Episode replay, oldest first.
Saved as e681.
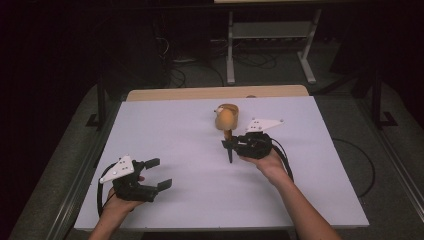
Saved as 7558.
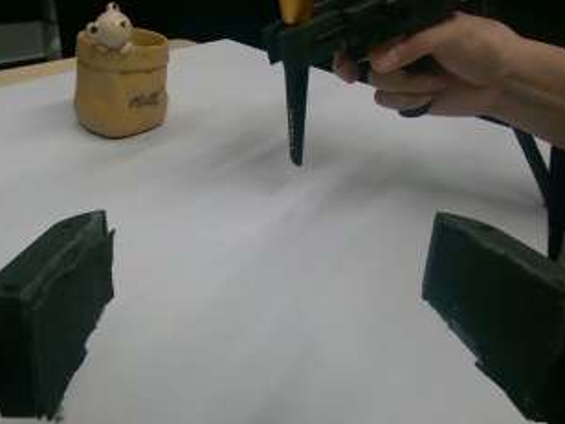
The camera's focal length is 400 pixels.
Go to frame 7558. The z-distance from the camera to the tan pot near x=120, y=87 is 327 mm.
